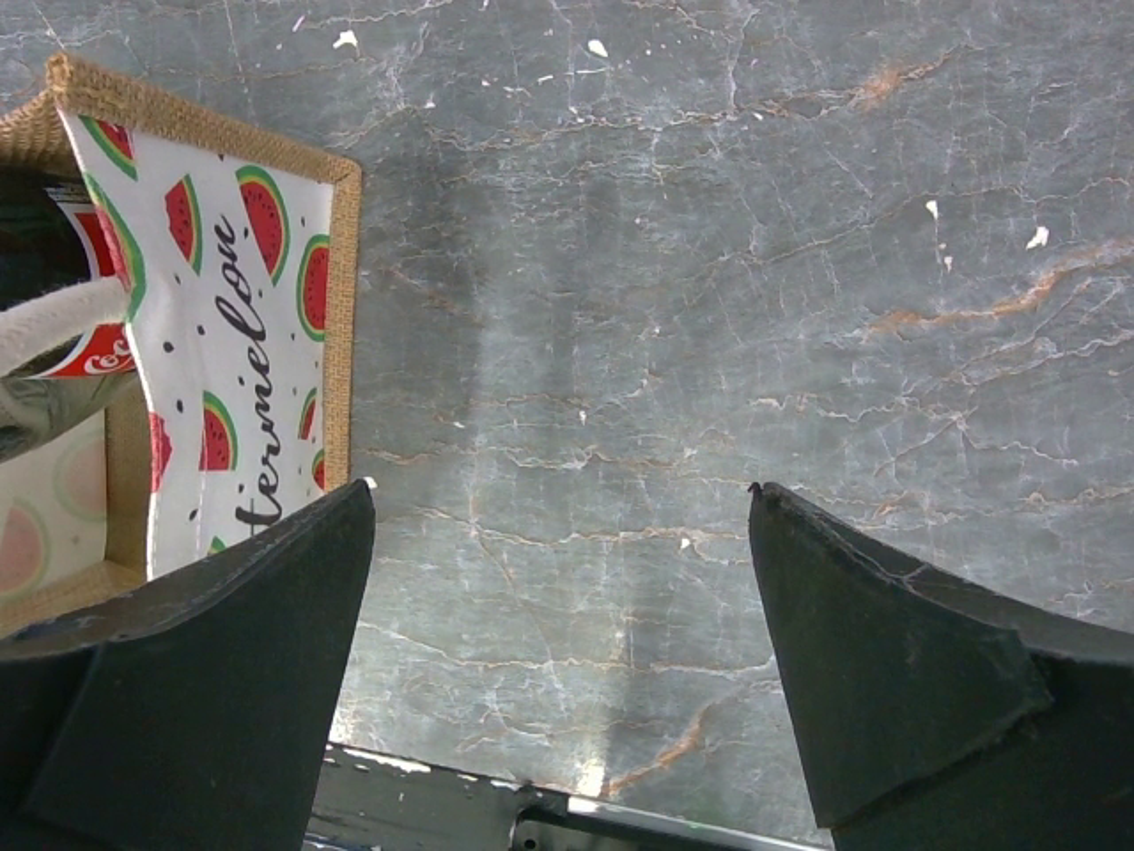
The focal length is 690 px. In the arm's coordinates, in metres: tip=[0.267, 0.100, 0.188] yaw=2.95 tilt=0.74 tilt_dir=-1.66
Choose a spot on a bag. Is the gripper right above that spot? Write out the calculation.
Bag: at (270, 337)
Going straight down, the gripper lands at: (593, 405)
Gap right in the image ≈ -0.122 m
Gap up in the image ≈ 0.032 m
Image right, in the arm's axes = (cos(yaw), sin(yaw)) = (cos(2.95), sin(2.95)) = (-0.982, 0.190)
Image up, in the arm's axes = (-sin(yaw), cos(yaw)) = (-0.190, -0.982)
Move = gap right × image right + gap up × image up = -0.122 × (-0.982, 0.190) + 0.032 × (-0.190, -0.982) = (0.114, -0.055) m
Target = tip + move = (0.267, 0.100) + (0.114, -0.055) = (0.381, 0.045) m
Length of the move = √(0.114² + (-0.055)²) = 0.127 m
Lined up (within 0.02 m)? 0.127 ≥ 0.02, so no
